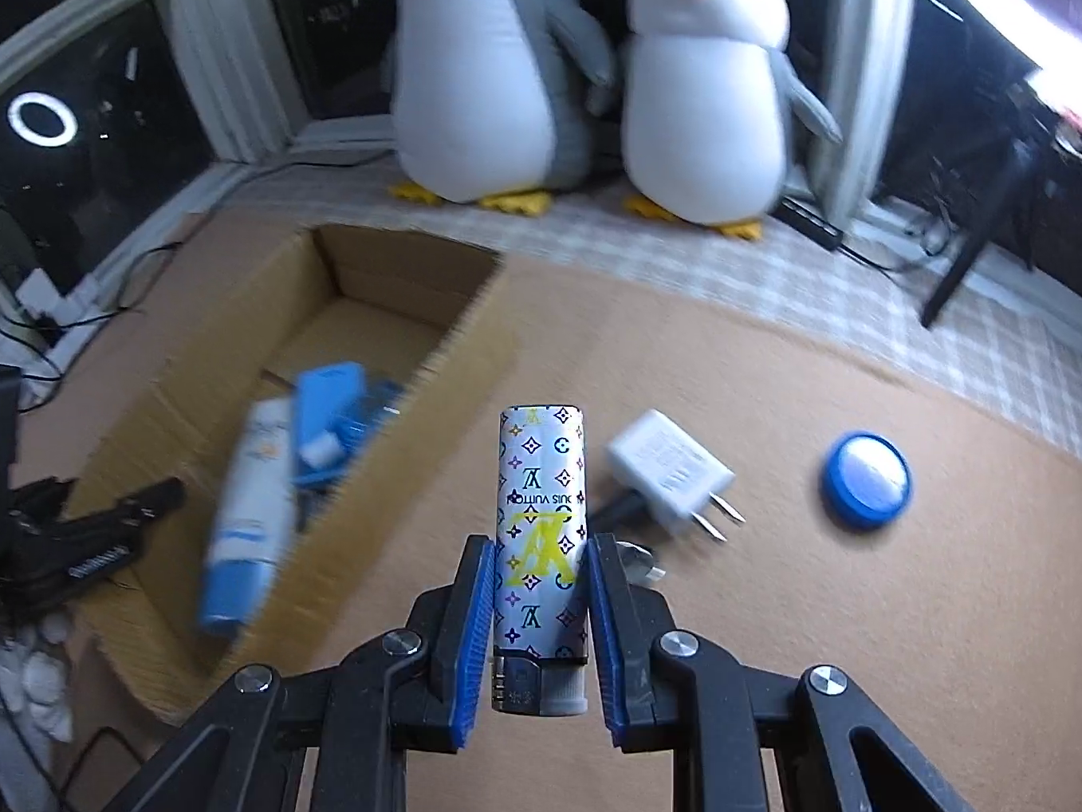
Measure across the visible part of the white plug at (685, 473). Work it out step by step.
Physical size ≈ 3.6 cm
Edges: (649, 510), (708, 451)
Apparent size = √((708 - 649)² + (510 - 451)²) = 83 px
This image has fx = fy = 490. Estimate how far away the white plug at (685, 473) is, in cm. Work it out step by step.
Depth = focal length · physical size / apparent size = 490 · 3.6 / 83 = 21.3 cm
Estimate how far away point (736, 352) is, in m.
0.262
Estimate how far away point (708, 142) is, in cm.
26.7
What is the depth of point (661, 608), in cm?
9.1
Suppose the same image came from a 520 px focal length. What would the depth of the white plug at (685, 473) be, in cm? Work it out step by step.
Depth = focal length · physical size / apparent size = 520 · 3.6 / 83 = 22.6 cm
